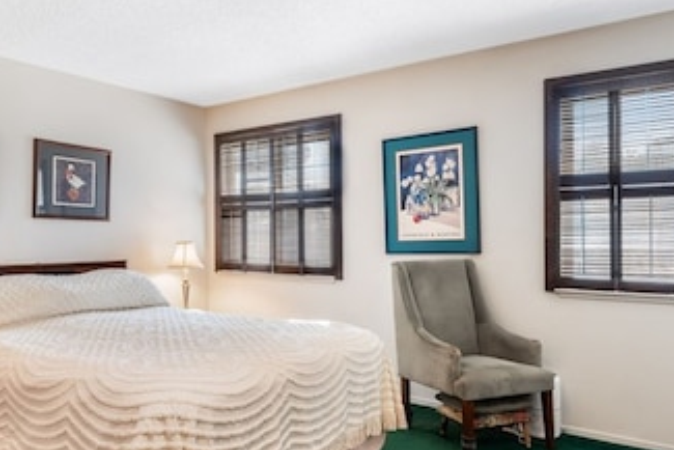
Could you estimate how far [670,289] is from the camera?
354 centimetres

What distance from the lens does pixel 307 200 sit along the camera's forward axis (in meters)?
4.68

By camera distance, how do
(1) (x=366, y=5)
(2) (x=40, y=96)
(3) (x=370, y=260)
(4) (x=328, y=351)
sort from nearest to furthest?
(4) (x=328, y=351) → (1) (x=366, y=5) → (2) (x=40, y=96) → (3) (x=370, y=260)

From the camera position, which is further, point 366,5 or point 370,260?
point 370,260

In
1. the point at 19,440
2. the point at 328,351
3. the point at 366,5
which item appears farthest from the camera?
the point at 366,5

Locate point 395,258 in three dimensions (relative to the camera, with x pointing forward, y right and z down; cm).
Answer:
(433, 39, 25)

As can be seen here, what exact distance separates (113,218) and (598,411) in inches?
140

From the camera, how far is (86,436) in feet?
5.68

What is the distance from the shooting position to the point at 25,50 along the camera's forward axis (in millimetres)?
3414

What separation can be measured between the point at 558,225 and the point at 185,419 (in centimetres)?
285

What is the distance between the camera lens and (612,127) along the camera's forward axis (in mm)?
3686

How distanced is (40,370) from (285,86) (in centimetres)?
323

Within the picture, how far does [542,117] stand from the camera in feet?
12.7

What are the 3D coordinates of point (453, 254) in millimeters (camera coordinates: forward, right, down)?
(4143, 762, 211)

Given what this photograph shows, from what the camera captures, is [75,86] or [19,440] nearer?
[19,440]

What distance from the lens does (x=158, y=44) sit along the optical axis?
348 centimetres

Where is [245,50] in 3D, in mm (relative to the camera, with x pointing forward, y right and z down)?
(3716, -624, -1142)

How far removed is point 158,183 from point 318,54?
176cm

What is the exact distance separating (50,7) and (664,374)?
12.9 ft

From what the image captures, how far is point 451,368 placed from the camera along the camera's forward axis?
327 centimetres

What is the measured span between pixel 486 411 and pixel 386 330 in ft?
3.86

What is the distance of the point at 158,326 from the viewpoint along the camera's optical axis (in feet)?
9.05
